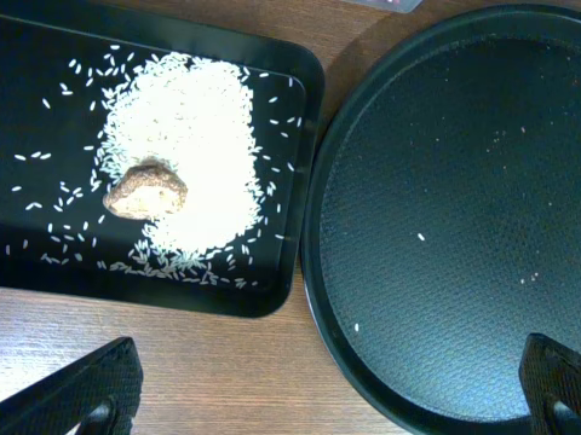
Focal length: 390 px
In this image, the depth of the black rectangular tray seen at column 6, row 73 is roughly 27 centimeters.
The lateral correction needed for the round tray seen at column 454, row 243 is to the right.
The side of the gripper that the black rectangular tray seen at column 6, row 73 is on is the left.
In the gripper's frame, the black rectangular tray seen at column 6, row 73 sits relative to its pointing line, up or down, at 4 centimeters up.
